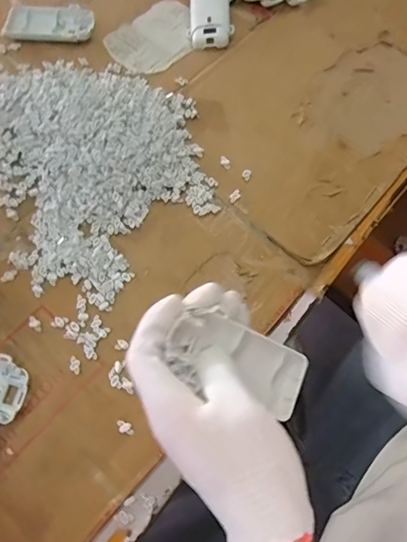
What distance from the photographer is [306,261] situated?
15.62 inches

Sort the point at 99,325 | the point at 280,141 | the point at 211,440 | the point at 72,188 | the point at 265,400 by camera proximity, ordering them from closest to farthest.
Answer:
1. the point at 211,440
2. the point at 265,400
3. the point at 99,325
4. the point at 72,188
5. the point at 280,141

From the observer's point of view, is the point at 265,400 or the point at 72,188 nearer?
the point at 265,400

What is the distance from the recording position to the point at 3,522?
307mm

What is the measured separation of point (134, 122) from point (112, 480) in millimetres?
311

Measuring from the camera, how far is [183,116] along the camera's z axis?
0.445m

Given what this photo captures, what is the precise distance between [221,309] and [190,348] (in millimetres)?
32

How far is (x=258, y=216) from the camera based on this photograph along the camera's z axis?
412 millimetres

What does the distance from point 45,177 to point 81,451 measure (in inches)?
9.67

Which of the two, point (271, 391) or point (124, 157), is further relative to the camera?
point (124, 157)

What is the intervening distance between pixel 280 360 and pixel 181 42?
1.245 feet

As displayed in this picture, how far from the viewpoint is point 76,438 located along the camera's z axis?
0.333 m

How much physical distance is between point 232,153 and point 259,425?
28.6cm

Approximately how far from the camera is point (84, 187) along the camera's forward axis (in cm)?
40.0

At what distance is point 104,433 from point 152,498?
5.9 centimetres

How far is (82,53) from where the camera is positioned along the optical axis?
478mm

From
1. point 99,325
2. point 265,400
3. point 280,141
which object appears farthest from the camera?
point 280,141

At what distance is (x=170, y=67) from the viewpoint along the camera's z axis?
0.476 m

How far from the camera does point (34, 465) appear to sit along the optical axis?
1.061 feet

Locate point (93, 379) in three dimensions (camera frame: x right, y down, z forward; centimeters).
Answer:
(-8.9, 8.7, 35.0)

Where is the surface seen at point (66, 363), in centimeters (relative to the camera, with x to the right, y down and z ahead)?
(-11.2, 7.6, 35.4)

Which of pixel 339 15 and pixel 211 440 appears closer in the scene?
pixel 211 440

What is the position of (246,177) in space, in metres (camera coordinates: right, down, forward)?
(0.041, -0.091, 0.426)
